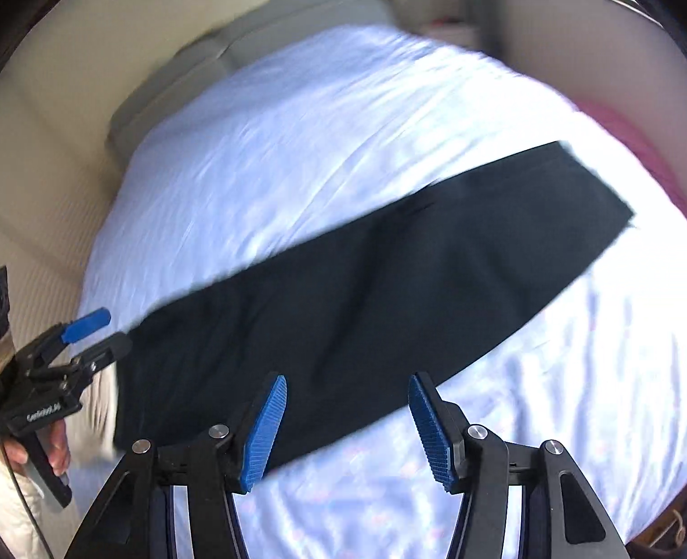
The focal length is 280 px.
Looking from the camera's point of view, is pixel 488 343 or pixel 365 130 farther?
pixel 365 130

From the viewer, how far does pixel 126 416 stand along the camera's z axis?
13.39 inches

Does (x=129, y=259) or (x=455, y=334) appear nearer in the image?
(x=455, y=334)

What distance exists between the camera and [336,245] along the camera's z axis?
1.234 ft

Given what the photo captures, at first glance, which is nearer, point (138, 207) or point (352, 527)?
point (352, 527)

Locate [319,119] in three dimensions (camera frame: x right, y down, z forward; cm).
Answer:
(-5.7, -38.4, 58.6)

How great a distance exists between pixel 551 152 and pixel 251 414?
0.544 m

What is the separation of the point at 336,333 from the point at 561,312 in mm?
269

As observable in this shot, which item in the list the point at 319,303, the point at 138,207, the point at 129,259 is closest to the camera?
the point at 319,303

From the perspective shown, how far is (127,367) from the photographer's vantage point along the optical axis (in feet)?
1.292

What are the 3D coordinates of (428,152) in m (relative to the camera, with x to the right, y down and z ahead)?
(0.141, -0.214, 0.417)

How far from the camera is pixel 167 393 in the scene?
0.345m

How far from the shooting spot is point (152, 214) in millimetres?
672

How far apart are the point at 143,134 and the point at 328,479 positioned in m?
1.852

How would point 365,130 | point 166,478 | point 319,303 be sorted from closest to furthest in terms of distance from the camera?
point 166,478, point 319,303, point 365,130

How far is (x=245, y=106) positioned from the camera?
0.842 metres

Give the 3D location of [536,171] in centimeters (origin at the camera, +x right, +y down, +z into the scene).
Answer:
(30.0, -17.7, 33.6)

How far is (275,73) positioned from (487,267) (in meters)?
1.133

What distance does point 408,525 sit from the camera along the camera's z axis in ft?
0.653

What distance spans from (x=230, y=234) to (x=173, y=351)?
0.743 feet

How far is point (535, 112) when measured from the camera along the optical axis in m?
0.411

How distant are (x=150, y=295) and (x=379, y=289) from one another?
47.9 centimetres

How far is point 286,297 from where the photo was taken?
35.9 cm
